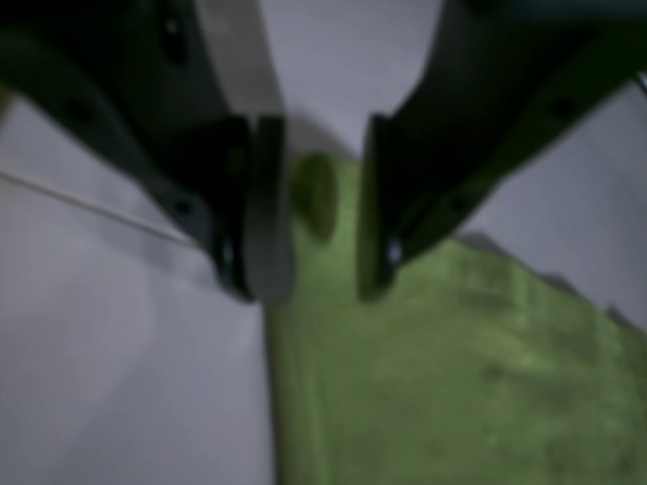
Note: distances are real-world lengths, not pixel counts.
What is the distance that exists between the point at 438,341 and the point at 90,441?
103 mm

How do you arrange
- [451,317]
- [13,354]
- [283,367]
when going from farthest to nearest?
[451,317], [283,367], [13,354]

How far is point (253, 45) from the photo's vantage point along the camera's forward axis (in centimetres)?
15.0

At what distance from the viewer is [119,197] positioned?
0.338 feet

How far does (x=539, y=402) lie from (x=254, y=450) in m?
0.115

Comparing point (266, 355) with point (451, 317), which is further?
point (451, 317)

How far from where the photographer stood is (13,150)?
0.304ft

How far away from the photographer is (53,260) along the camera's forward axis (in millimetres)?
91

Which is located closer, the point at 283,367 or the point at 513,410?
the point at 283,367

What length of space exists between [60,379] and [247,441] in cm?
4.2

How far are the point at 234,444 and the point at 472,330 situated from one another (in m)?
0.095

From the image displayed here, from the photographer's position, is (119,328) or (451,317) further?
(451,317)

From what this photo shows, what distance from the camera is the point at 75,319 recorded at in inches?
3.53

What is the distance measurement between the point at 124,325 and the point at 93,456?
0.078 ft

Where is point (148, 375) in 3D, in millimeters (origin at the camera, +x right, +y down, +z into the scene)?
(-37, 28, 95)

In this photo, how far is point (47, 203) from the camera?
0.094 meters

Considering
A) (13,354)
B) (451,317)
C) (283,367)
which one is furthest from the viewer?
(451,317)

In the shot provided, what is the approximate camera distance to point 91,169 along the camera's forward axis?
101mm

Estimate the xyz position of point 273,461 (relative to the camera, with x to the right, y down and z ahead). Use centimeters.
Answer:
(-1.2, 5.1, 10.5)

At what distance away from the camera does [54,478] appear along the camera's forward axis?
3.15 inches

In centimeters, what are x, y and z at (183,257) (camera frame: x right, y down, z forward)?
(-3.6, 0.4, 10.8)

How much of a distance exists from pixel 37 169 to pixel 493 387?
15.0cm

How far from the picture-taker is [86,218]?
9.7cm
